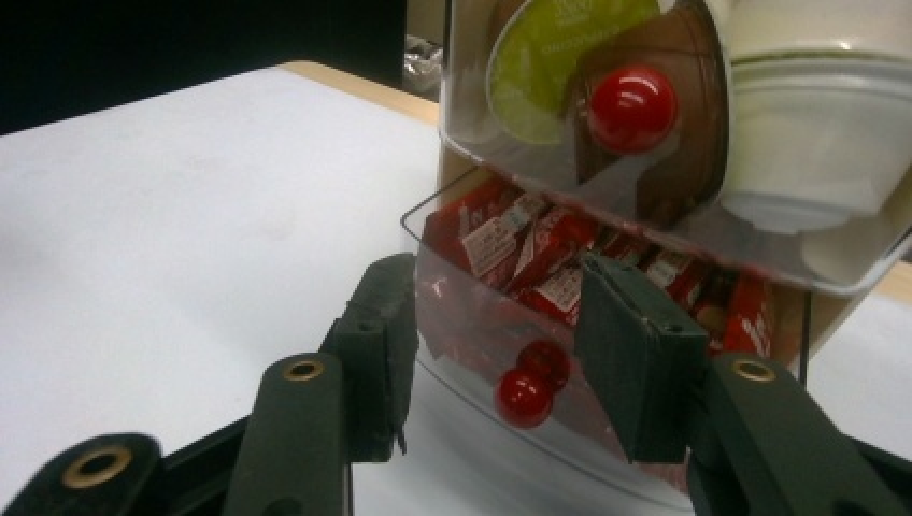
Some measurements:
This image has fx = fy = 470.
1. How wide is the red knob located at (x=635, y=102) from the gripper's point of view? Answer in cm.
1.6
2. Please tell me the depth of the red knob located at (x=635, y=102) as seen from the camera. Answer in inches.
3.6
